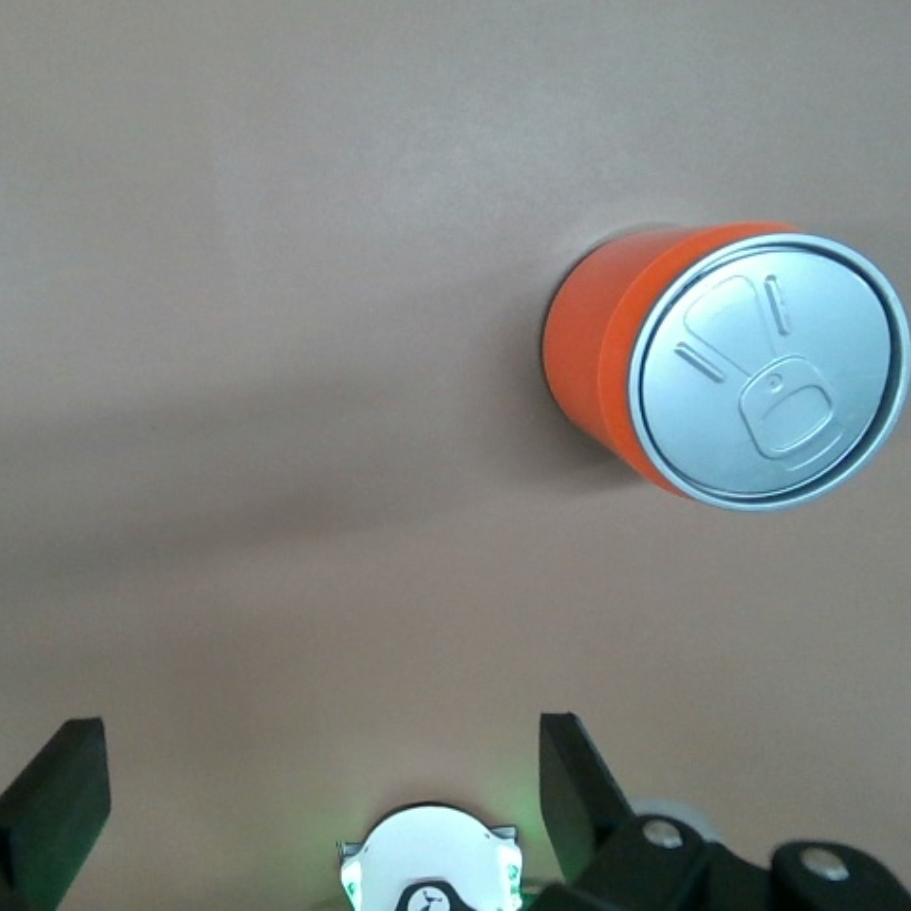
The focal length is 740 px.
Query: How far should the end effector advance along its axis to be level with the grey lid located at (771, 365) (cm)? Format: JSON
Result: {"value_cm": 26.9}
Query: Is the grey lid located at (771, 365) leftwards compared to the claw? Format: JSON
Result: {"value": false}
